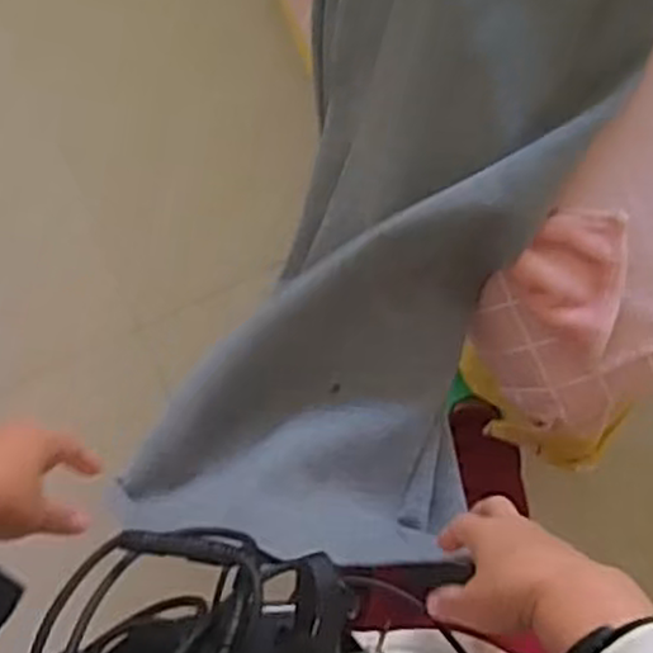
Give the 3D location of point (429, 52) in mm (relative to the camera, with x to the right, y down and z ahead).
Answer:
(80, -216, 656)

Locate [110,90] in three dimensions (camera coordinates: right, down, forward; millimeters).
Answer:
(-298, -329, 1211)

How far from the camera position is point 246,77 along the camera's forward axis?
1.167 metres

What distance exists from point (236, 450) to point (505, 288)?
0.262 meters

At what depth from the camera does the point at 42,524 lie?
1.736 ft

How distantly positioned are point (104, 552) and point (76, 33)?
954 millimetres

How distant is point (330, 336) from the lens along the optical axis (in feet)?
2.383

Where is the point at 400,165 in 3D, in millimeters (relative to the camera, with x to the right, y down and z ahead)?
(61, -134, 703)

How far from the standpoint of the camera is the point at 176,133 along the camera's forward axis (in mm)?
1204

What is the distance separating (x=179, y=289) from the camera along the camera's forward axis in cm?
120.3

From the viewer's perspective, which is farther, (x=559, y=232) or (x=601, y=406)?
(x=601, y=406)

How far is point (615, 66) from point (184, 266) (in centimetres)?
70.6

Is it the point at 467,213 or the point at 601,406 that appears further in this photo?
the point at 601,406

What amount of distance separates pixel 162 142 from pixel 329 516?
27.18 inches

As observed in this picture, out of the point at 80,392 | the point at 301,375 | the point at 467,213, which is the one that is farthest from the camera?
the point at 80,392

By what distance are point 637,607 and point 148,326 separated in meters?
0.872

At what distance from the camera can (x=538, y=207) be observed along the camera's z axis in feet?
2.187

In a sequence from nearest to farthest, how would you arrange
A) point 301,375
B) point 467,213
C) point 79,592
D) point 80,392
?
point 79,592 → point 467,213 → point 301,375 → point 80,392

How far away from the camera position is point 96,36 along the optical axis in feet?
3.939

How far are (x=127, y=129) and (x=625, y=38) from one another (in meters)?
0.776

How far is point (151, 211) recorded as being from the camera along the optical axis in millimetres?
1214

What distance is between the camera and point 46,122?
4.035ft

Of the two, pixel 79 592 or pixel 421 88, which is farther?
pixel 421 88
